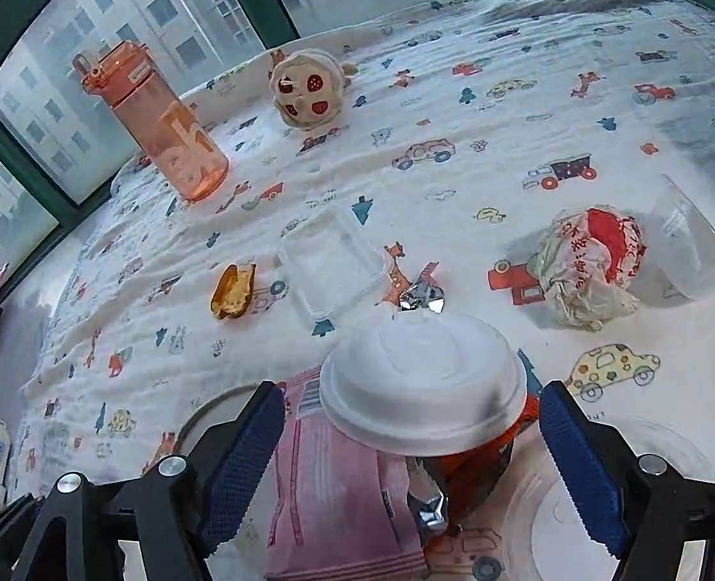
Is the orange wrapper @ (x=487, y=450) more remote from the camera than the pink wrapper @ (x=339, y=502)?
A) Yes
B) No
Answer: A) Yes
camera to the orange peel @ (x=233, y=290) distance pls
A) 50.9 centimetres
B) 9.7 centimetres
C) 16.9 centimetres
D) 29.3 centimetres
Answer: D) 29.3 centimetres
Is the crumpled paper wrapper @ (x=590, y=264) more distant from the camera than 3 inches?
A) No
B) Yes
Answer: B) Yes
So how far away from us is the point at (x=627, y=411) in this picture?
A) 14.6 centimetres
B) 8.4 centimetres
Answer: A) 14.6 centimetres
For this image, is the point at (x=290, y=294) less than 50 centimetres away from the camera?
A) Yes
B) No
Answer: A) Yes
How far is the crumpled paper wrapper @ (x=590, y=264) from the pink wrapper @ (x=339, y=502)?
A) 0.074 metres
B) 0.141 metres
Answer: B) 0.141 metres
